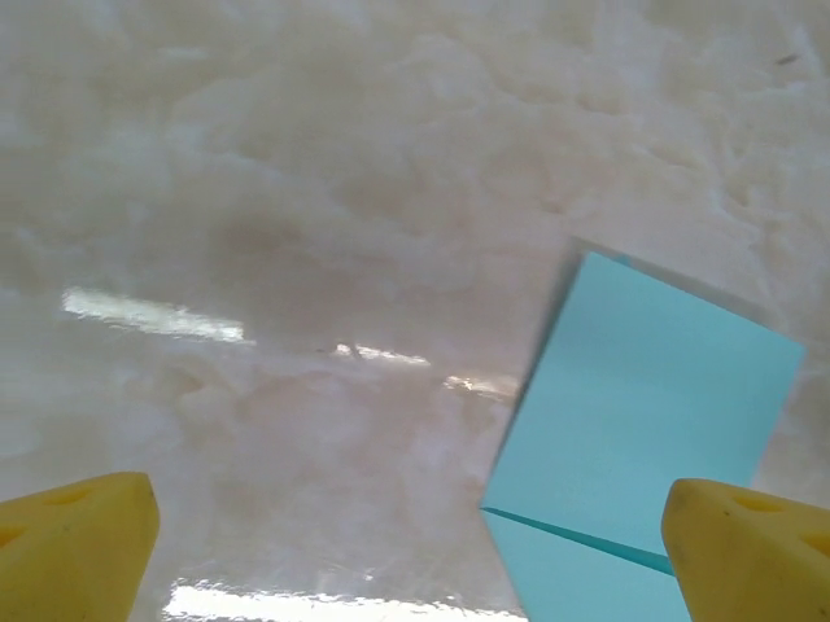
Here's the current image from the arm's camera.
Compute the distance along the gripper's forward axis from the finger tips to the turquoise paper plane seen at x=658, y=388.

3.9 in

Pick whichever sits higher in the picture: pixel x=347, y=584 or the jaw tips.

the jaw tips

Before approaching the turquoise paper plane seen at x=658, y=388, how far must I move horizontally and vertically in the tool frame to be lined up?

right by 3.9 in; down by 1.7 in

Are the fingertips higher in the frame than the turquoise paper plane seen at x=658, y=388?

no

